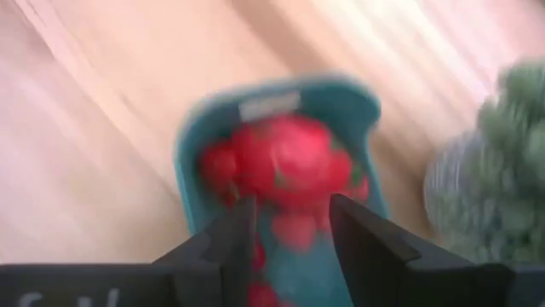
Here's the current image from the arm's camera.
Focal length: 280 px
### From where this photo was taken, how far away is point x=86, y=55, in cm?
16.4 cm.

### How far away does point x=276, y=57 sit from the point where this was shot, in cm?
Point x=276, y=57 sits about 19.4 cm away.

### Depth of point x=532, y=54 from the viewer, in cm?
I'd say 25.8 cm.

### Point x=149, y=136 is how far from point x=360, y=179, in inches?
The distance is about 5.0 in.

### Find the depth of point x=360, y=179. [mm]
Its depth is about 153 mm.

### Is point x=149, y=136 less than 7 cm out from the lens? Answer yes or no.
No

